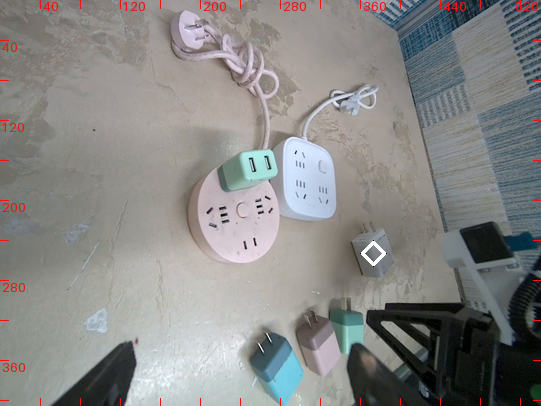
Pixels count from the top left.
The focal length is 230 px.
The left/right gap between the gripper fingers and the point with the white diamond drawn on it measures 7.9 inches right.
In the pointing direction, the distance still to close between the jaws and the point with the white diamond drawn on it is 8.4 inches.
